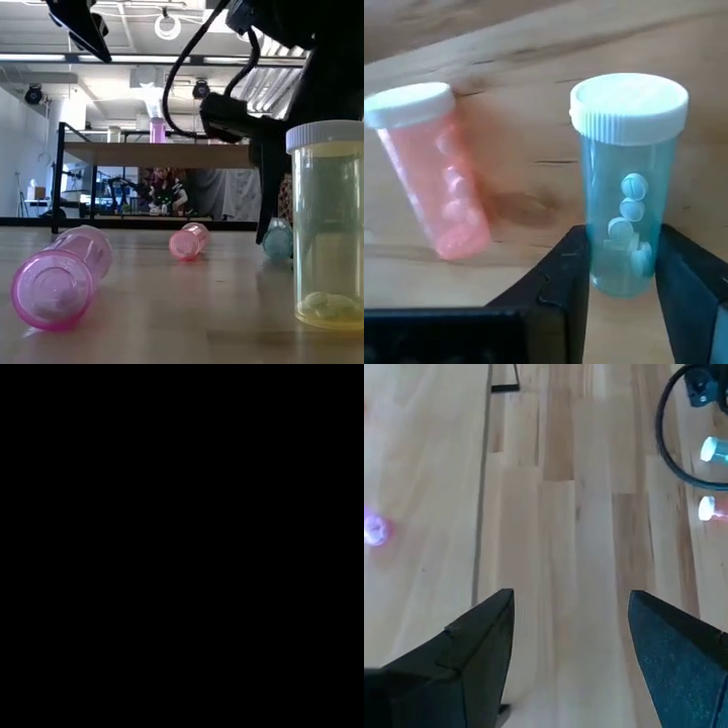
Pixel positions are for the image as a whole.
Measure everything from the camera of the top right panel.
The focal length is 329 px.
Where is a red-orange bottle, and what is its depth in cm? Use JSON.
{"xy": [429, 167], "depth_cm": 11.9}
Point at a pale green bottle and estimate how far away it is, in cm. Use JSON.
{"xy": [625, 203], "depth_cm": 8.2}
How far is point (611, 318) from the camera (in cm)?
14.2
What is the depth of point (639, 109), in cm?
6.9
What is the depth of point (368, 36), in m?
0.112
